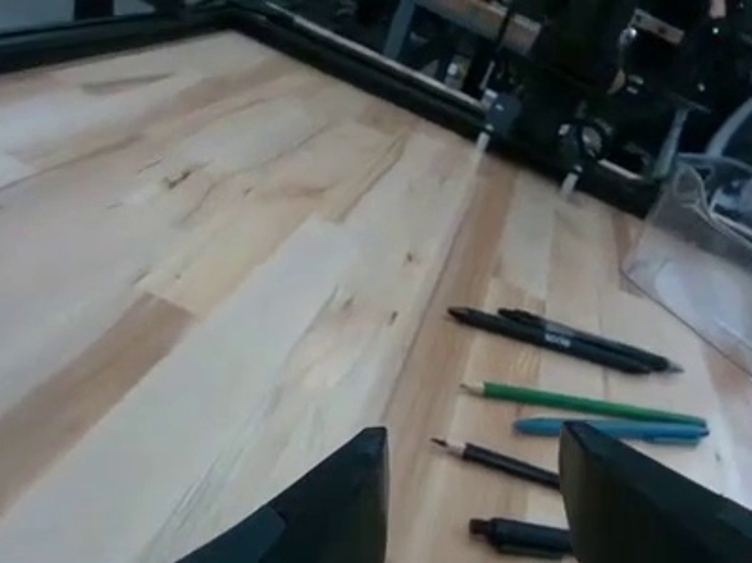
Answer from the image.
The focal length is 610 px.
The green pencil at pixel (585,403) sits on which side of the fingers, left or right? Tell me briefly.
Answer:
Right, judging by the image.
How much more must the gripper move forward for its fingers to be level with the green pencil at pixel (585,403)? Tell me briefly.
Answer:
22.9 cm more.
